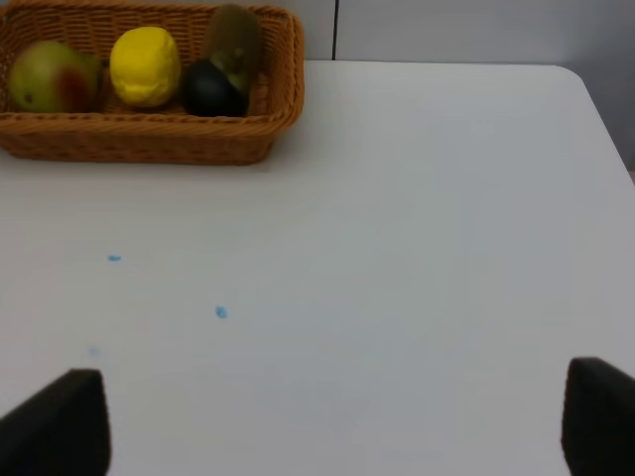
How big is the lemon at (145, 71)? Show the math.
Actual size ~ 7.3 cm
Edge pixels: (145, 27), (145, 106)
Apparent size = 106 - 27 = 79 px
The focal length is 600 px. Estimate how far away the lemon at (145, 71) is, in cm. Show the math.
Distance from the camera = focal length * actual size / apparent size = 600 * 7.3 / 79 = 55.4 cm
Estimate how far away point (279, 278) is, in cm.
46.2
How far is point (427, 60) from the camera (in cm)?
66.9
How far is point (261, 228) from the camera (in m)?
0.496
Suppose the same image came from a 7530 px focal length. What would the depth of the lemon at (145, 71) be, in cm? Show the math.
Distance from the camera = focal length * actual size / apparent size = 7530 * 7.3 / 79 = 695.8 cm
